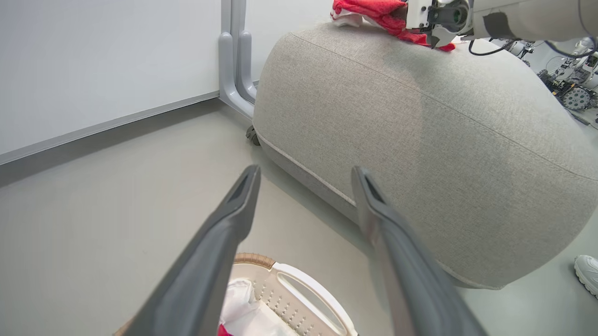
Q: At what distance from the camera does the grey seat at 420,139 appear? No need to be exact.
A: 32 centimetres
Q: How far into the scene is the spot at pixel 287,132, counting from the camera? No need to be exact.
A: 45 centimetres
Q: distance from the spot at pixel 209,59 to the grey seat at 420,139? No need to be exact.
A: 58 centimetres
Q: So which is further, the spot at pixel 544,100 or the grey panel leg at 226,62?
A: the grey panel leg at 226,62
